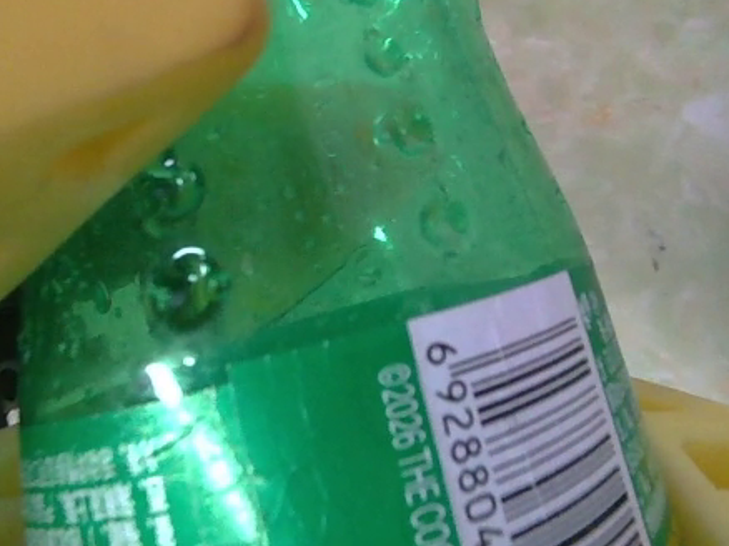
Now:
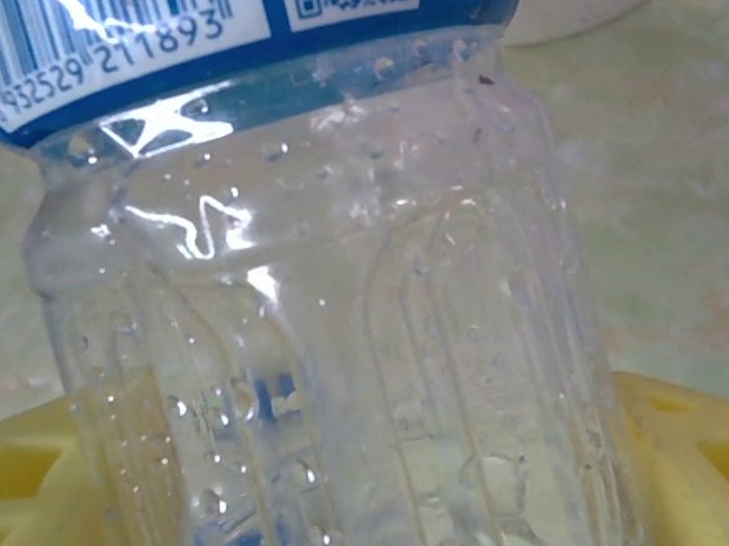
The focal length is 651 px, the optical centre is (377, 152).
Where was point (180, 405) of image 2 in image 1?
moved
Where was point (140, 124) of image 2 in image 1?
out of view
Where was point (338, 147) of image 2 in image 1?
out of view
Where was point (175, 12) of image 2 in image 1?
out of view
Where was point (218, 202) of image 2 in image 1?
out of view
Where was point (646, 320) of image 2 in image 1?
out of view
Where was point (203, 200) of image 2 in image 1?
out of view
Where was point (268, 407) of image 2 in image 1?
moved
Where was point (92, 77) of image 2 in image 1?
out of view
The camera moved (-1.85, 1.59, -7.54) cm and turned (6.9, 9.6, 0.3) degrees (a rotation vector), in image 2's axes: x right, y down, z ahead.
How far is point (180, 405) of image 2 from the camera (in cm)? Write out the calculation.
Match in image 1: it moved, so can't triangulate
Depth by eye ~ 7.0 cm
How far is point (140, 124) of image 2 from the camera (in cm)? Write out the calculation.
Match in image 1: out of view, so can't triangulate
Depth by eye ~ 6.9 cm
